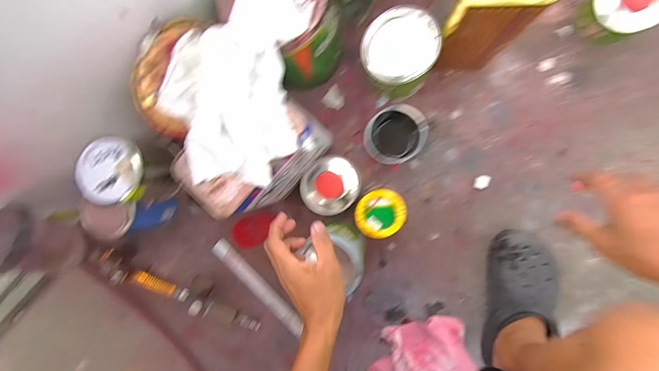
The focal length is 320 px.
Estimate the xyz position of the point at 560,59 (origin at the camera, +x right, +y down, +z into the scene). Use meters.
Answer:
(0.413, -0.226, 0.570)

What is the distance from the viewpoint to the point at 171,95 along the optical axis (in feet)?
1.484

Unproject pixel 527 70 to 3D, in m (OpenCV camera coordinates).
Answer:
(0.359, -0.210, 0.579)

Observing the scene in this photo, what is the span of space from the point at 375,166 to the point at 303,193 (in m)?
0.151

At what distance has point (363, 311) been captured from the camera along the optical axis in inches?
24.96

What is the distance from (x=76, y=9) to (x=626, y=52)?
103.9cm

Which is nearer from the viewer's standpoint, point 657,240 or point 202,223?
point 657,240

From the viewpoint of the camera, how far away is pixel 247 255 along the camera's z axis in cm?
67.4

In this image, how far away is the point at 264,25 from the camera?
1.448 feet

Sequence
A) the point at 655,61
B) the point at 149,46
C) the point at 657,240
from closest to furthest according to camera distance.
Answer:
the point at 657,240 → the point at 149,46 → the point at 655,61

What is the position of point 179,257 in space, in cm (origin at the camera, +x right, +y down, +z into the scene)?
(-32.9, 15.8, 70.1)

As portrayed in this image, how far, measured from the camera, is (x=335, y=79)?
0.639 m

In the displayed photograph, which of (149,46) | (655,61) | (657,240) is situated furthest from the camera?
(655,61)

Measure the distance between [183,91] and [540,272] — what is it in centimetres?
63.6

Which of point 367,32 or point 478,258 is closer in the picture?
point 367,32

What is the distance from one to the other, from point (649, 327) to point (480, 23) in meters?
0.510

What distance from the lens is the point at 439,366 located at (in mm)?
570

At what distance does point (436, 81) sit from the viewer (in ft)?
1.987

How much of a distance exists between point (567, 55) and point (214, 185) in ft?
2.088

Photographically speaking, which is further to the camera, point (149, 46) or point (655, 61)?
point (655, 61)

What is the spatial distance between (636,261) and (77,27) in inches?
37.97

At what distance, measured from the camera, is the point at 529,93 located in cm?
58.0

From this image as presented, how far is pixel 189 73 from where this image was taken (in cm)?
44.9
